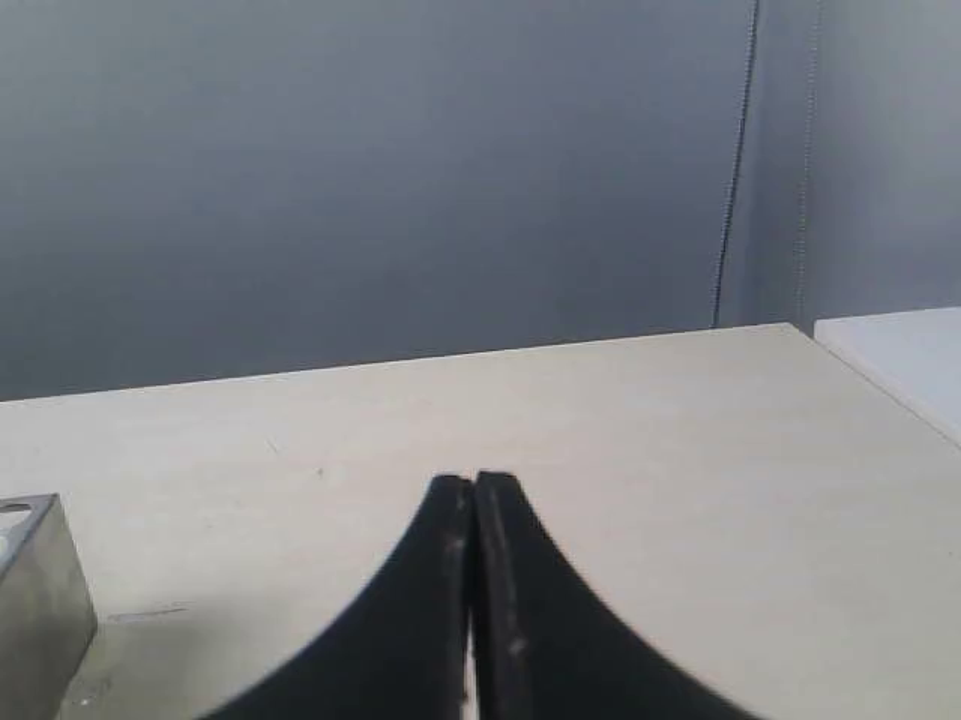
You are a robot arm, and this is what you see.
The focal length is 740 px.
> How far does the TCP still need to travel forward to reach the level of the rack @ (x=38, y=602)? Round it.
7 inches forward.
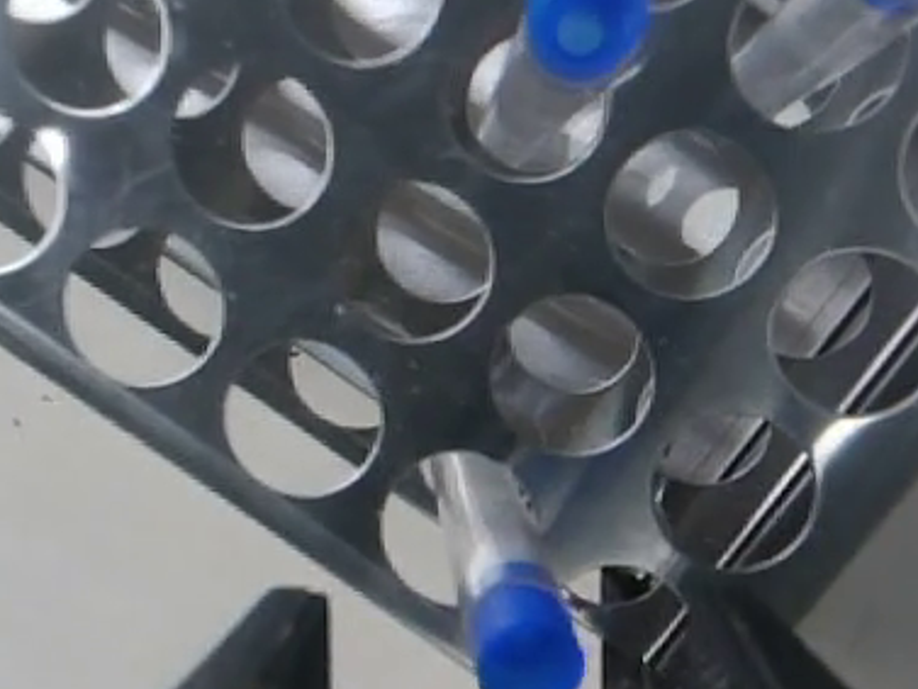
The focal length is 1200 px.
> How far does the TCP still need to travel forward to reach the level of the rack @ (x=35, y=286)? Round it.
2 inches forward.
